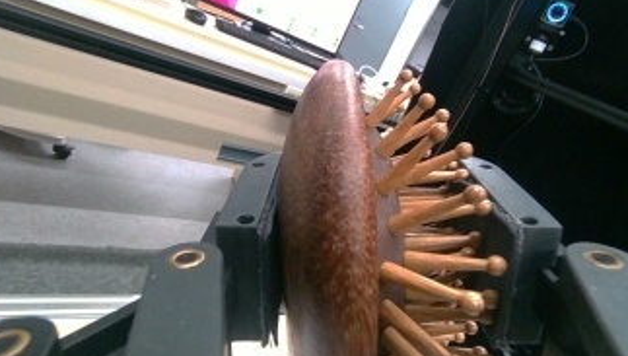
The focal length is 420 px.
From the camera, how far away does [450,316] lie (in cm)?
8.4

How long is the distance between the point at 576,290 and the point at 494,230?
0.02 metres

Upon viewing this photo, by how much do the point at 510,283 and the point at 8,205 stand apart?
63.33 inches

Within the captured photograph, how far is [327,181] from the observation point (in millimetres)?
76

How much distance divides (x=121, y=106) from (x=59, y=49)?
0.706 ft

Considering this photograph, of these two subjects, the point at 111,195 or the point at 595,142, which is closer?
the point at 595,142

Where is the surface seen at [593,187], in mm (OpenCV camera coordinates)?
(787, 27, 1158)

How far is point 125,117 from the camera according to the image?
127.4 centimetres

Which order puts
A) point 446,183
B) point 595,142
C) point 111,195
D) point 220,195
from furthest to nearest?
point 220,195
point 111,195
point 595,142
point 446,183

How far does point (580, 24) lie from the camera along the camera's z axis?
4.039 feet

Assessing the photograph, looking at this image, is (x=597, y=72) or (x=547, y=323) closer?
(x=547, y=323)

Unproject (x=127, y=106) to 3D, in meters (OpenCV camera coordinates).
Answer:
(-0.552, -0.214, 1.255)

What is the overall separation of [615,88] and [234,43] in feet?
3.66

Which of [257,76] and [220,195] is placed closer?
[257,76]

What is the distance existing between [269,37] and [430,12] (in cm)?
396.4

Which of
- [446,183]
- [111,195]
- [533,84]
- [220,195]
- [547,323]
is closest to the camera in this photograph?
[547,323]

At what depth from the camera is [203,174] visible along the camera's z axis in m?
2.07

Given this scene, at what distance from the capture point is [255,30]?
1.61 meters

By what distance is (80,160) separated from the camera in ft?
5.67

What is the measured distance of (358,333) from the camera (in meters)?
0.07

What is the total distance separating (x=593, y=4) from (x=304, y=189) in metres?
1.49

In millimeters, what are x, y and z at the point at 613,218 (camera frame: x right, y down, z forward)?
(808, 110, 1111)

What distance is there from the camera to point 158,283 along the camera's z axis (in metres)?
0.07
